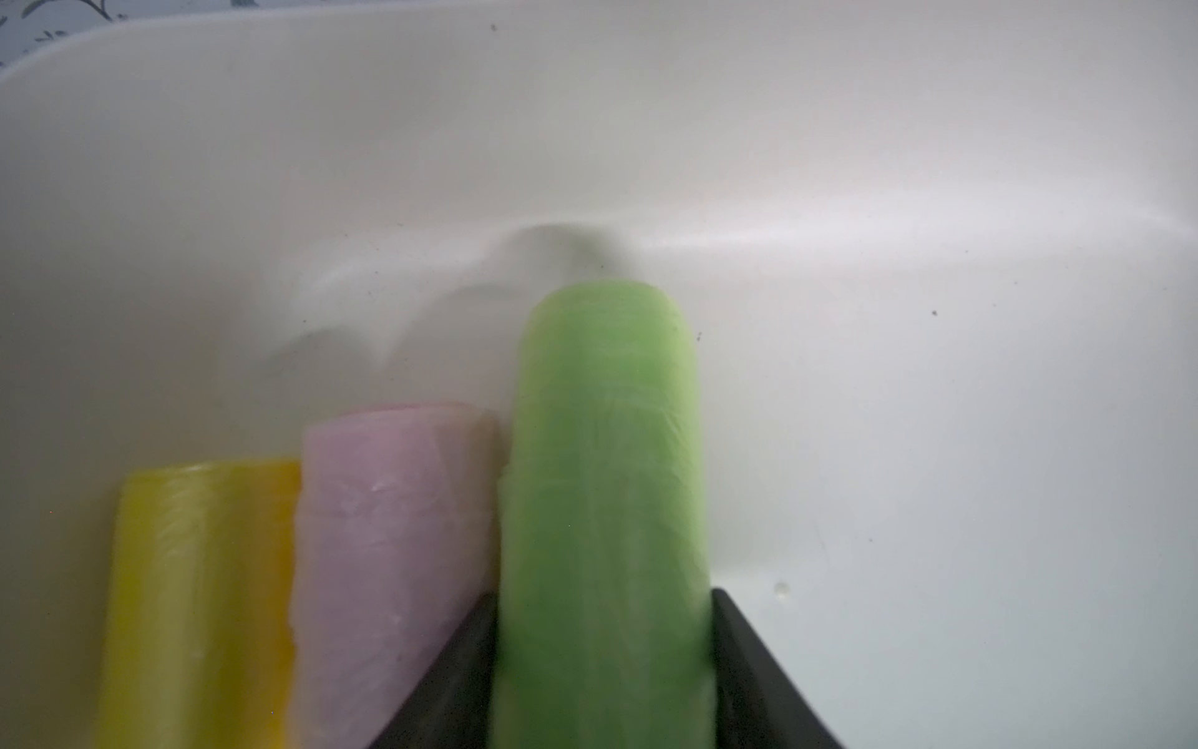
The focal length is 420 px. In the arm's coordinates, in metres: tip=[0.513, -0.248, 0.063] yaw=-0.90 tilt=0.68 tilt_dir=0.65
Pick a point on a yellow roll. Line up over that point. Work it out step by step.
Yellow roll: pixel (199, 585)
Going straight down, the gripper lands at: (598, 611)
Gap right in the image ~ -0.088 m
Gap up in the image ~ 0.007 m
Image right, in the arm's axes = (cos(yaw), sin(yaw)) = (cos(-0.90), sin(-0.90)) = (0.622, -0.783)
Image up, in the arm's axes = (-sin(yaw), cos(yaw)) = (0.783, 0.622)
Move = gap right * image right + gap up * image up = -0.088 * (0.622, -0.783) + 0.007 * (0.783, 0.622) = (-0.049, 0.073) m
New position = tip + move = (0.513, -0.248) + (-0.049, 0.073) = (0.464, -0.175) m
Length of the move = sqrt((-0.049)**2 + 0.073**2) = 0.088 m
Already lined up (within 0.02 m)? 0.088 >= 0.02, so no
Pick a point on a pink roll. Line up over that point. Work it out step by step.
Pink roll: pixel (389, 518)
Going straight down, the gripper lands at: (598, 611)
Gap right in the image ~ -0.046 m
Gap up in the image ~ 0.020 m
Image right, in the arm's axes = (cos(yaw), sin(yaw)) = (cos(-0.90), sin(-0.90)) = (0.622, -0.783)
Image up, in the arm's axes = (-sin(yaw), cos(yaw)) = (0.783, 0.622)
Move = gap right * image right + gap up * image up = -0.046 * (0.622, -0.783) + 0.020 * (0.783, 0.622) = (-0.013, 0.048) m
New position = tip + move = (0.513, -0.248) + (-0.013, 0.048) = (0.500, -0.200) m
Length of the move = sqrt((-0.013)**2 + 0.048**2) = 0.050 m
Already lined up (within 0.02 m)? 0.050 >= 0.02, so no
